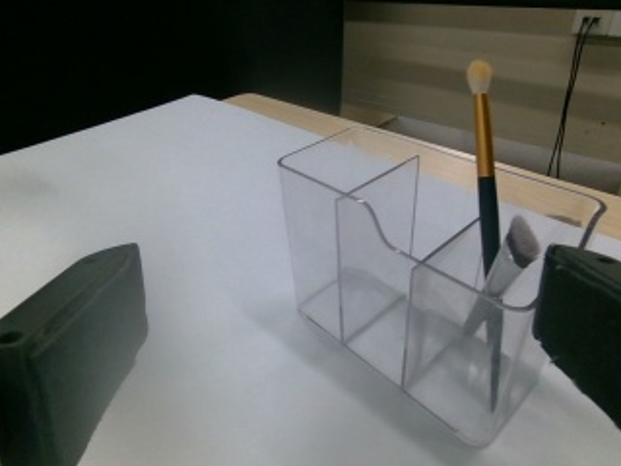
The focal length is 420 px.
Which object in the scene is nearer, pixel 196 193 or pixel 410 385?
pixel 410 385

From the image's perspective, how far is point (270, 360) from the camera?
232 mm

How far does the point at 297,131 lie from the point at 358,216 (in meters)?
0.350

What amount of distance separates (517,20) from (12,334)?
1522mm

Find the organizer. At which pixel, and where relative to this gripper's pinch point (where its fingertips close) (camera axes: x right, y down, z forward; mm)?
[377, 282], offset (23, 15, 72)

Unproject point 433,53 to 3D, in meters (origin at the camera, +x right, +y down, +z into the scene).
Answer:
(0.435, -0.636, 1.495)

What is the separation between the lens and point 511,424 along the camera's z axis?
0.192m

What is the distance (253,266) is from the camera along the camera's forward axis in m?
0.300

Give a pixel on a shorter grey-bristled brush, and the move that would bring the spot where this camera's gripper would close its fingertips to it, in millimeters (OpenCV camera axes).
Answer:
(517, 249), offset (38, -3, -20)

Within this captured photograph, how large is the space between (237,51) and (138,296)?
47.13 inches

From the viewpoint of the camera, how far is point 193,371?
22.9 centimetres

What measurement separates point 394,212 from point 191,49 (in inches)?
40.79

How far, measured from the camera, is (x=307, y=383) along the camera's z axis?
218 mm

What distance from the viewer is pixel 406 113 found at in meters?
1.684

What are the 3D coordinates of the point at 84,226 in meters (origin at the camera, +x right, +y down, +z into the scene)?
(-0.197, -0.006, 0.362)

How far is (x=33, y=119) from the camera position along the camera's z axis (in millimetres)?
897

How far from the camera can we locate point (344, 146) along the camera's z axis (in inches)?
9.11

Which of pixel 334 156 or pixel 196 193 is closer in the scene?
pixel 334 156

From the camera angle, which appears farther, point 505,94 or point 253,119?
point 505,94
